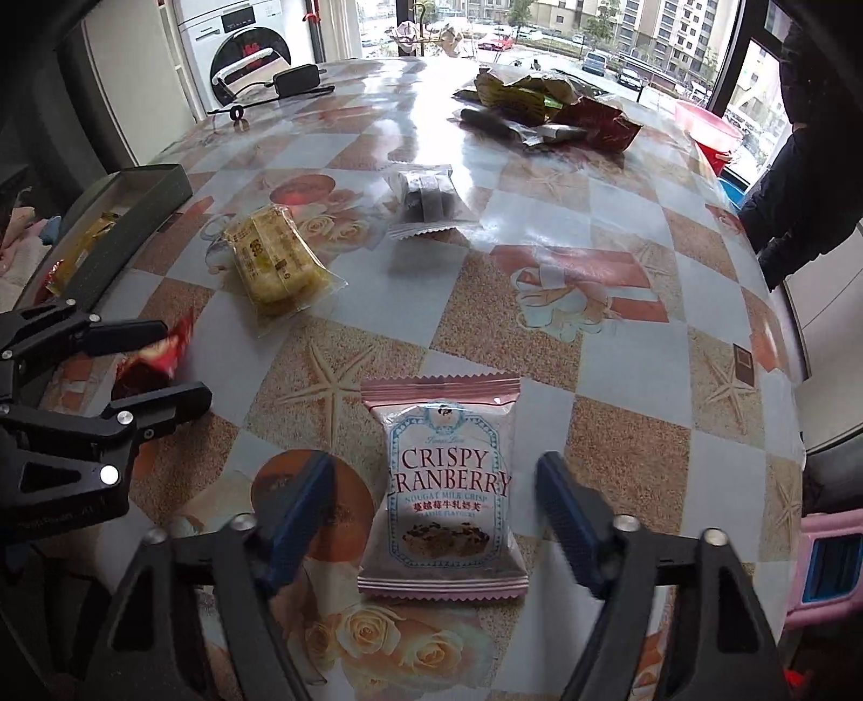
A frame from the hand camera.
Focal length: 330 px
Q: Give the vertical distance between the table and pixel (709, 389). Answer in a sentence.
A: Its height is 0.0 cm.
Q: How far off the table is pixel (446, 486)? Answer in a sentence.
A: It's 2.0 cm up.
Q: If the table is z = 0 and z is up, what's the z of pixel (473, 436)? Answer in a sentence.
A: It's 1.9 cm up.
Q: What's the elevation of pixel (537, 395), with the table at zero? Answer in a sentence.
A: It's 0.0 cm up.
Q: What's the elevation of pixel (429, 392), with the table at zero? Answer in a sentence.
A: Its height is 1.7 cm.
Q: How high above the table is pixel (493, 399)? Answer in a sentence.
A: Its height is 1.7 cm.
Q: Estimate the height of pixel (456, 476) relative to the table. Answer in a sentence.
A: Its height is 1.9 cm.
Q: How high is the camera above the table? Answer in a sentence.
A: It's 12.5 cm up.
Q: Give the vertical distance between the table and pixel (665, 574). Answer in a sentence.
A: It's 5.3 cm up.
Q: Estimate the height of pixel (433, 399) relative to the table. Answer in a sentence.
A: Its height is 1.8 cm.
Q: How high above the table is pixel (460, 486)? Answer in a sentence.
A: It's 1.9 cm up.
